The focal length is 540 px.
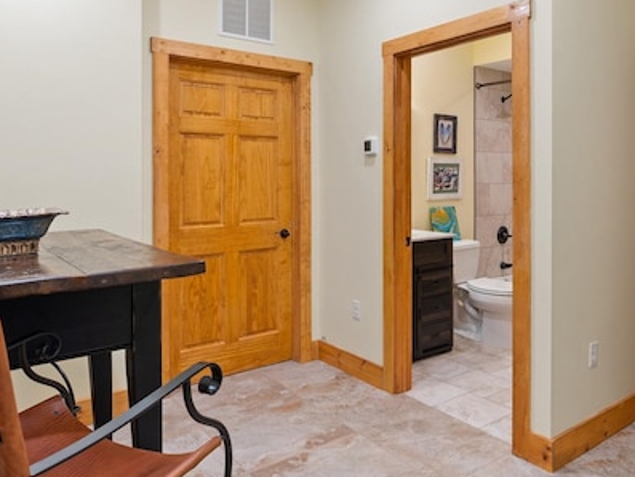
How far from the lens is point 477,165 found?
4682 millimetres

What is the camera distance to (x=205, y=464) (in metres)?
2.52

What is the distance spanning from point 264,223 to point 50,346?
2.37 m

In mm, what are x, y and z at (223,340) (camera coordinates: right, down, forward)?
(-585, 628, 3581)

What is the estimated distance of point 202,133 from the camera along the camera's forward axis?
3.36 metres

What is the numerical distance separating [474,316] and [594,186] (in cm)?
203

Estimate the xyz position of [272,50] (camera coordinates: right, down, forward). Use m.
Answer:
(-0.29, -1.23, 3.46)

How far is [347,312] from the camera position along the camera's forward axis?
3.55 metres

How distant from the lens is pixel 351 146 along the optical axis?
11.1 feet

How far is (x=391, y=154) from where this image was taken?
3.06m

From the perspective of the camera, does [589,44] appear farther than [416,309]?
No

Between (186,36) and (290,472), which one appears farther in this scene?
(186,36)

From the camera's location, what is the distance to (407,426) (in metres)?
2.82

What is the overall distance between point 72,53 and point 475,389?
2879mm

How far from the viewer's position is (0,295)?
3.79 ft

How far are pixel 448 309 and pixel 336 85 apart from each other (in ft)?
5.79

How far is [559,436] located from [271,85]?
261 centimetres

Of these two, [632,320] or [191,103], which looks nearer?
[632,320]

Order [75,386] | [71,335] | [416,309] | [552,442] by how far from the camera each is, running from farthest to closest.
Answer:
[416,309]
[75,386]
[552,442]
[71,335]

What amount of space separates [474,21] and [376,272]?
1.53 m

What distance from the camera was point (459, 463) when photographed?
2.45 m

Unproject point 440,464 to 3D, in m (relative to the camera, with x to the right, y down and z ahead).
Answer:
(0.55, 0.98, 2.45)

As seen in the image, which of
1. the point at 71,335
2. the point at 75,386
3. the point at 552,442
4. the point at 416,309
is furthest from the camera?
the point at 416,309
